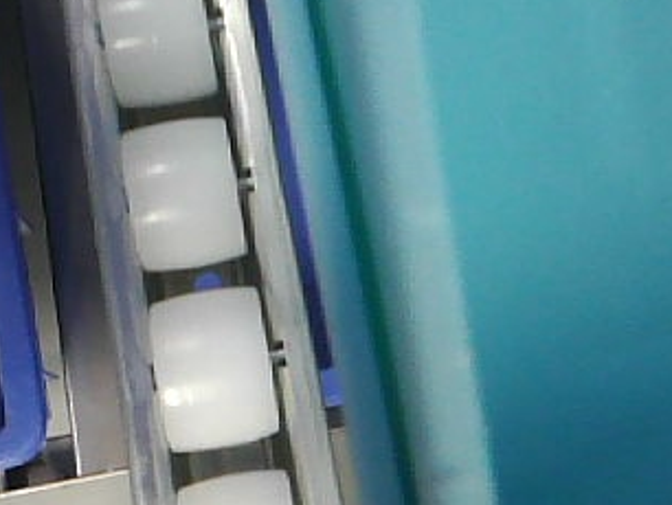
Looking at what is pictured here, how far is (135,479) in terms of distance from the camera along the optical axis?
225 mm

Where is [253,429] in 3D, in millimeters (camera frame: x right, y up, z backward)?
(-18, -37, -232)

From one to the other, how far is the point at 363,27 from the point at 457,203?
11.7cm

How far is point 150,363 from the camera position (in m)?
0.23

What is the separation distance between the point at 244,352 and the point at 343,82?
0.13m

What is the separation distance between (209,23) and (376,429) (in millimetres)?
154

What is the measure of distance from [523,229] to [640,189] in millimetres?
24

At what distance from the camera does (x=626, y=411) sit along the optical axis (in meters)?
0.23

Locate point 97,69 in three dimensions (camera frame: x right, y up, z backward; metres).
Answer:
(-0.052, 0.040, -0.231)

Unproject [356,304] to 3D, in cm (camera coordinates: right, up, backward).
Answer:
(0.2, -0.5, -10.6)

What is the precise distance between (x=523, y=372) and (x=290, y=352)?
4.9 centimetres

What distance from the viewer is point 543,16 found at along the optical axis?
0.22 metres

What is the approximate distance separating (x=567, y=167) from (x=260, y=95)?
0.07 m

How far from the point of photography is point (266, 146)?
0.789 feet

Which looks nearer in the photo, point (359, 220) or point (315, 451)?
point (359, 220)

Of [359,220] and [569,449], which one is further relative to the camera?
[569,449]

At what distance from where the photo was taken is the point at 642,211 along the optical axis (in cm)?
21.8

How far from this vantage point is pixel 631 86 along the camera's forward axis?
21.6cm

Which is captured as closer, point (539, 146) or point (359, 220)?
point (359, 220)

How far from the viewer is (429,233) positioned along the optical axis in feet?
0.33

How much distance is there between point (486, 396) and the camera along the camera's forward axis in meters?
0.22
